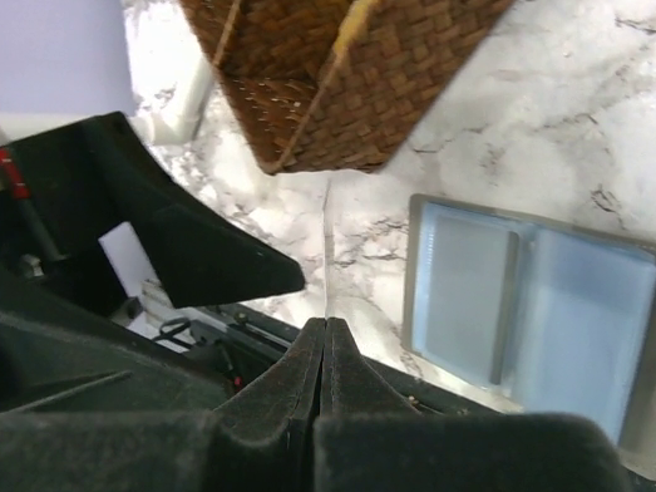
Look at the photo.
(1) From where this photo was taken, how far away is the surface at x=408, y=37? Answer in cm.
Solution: 22.4
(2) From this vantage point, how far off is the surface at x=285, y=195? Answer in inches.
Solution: 16.5
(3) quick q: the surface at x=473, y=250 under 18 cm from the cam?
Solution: no
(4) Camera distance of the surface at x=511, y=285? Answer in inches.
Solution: 9.6
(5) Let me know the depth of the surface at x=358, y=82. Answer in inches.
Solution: 9.3
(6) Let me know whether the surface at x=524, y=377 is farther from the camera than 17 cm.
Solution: yes
